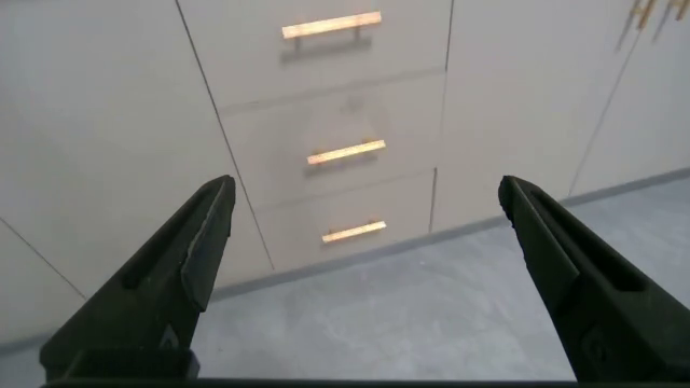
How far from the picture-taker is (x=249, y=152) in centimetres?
66.4

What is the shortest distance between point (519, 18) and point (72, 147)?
80.4cm

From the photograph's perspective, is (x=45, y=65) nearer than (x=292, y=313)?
Yes

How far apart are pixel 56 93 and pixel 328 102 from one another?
1.355 ft

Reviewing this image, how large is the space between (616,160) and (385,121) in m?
0.785

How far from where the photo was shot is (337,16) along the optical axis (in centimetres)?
54.7

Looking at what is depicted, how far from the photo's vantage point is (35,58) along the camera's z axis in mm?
477

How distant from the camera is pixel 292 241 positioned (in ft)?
2.833

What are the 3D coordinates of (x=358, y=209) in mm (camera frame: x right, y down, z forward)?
(37, 40, 849)

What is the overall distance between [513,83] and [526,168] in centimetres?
28.8

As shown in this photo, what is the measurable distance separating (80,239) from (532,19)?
38.07 inches

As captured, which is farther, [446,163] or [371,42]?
[446,163]

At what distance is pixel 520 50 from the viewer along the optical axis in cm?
68.5

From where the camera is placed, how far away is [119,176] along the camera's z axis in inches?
24.61

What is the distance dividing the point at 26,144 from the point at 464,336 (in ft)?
2.966

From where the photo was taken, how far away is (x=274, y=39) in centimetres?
54.3

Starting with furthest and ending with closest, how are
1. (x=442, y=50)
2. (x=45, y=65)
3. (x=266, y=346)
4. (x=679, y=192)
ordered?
(x=679, y=192) > (x=266, y=346) > (x=442, y=50) > (x=45, y=65)

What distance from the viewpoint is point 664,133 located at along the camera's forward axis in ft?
3.262

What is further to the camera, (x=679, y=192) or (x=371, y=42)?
(x=679, y=192)

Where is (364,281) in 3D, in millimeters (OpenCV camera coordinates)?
(58, 235, 931)

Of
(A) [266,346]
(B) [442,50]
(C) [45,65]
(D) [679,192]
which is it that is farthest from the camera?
(D) [679,192]

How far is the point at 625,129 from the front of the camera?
935mm

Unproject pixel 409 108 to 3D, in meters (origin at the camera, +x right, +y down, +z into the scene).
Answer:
(0.131, -0.168, 0.696)
